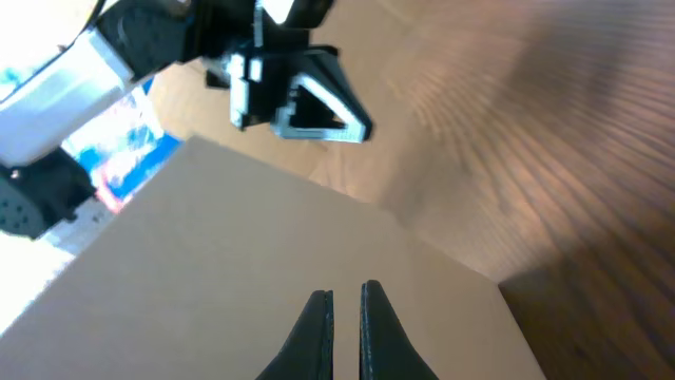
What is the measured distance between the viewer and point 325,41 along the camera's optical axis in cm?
88.0

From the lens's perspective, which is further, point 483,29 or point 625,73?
point 483,29

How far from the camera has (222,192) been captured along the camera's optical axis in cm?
15.9

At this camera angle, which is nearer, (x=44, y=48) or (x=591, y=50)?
(x=591, y=50)

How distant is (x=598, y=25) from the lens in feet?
0.964

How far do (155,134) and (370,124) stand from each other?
0.925 metres

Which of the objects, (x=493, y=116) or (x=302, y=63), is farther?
(x=493, y=116)

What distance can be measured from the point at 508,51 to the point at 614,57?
0.155 m

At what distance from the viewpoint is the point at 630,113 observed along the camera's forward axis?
8.95 inches

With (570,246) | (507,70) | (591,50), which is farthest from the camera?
(507,70)

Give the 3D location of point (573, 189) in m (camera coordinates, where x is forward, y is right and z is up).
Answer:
(0.237, 0.167, -0.001)

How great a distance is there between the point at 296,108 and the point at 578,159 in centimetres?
21.2

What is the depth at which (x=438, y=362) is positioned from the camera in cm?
14.6

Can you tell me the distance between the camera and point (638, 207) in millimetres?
194

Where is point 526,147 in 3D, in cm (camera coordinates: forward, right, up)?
(29.7, 16.8, 3.6)

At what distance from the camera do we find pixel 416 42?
767 millimetres

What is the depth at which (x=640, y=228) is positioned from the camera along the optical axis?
188 mm

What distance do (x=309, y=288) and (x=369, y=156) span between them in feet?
1.734

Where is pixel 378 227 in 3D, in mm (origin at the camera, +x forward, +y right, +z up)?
(214, 27, -24)

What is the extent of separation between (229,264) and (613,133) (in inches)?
10.24

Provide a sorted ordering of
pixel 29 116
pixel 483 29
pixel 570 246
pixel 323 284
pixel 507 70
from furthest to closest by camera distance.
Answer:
pixel 483 29, pixel 507 70, pixel 29 116, pixel 570 246, pixel 323 284

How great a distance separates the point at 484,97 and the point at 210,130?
2.560 feet

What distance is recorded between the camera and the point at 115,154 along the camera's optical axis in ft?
3.171
